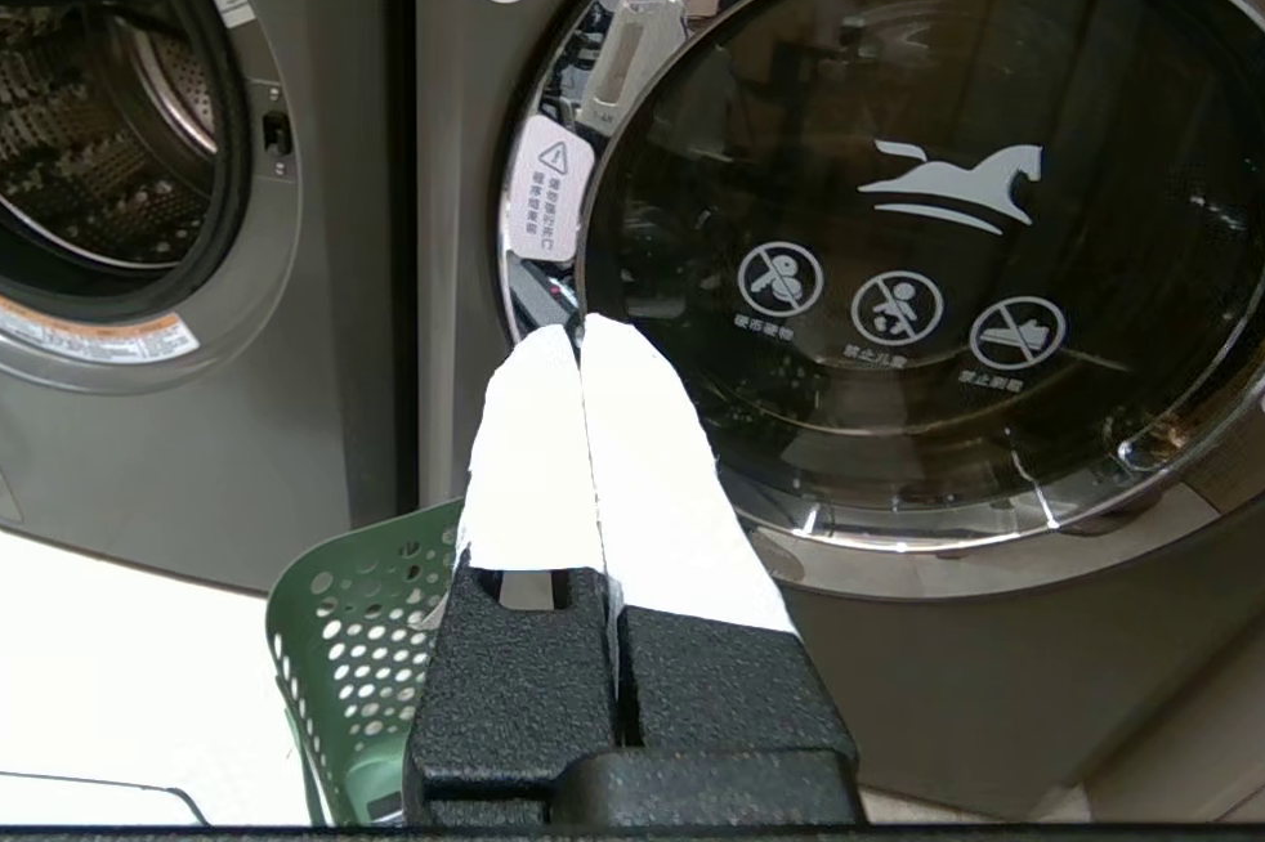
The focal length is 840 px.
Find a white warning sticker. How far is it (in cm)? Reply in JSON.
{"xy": [553, 155], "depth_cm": 54.8}
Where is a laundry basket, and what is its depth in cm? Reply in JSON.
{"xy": [358, 592], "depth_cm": 72.0}
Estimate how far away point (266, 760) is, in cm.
85.3
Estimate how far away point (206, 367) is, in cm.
79.5
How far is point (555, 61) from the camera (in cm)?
51.5
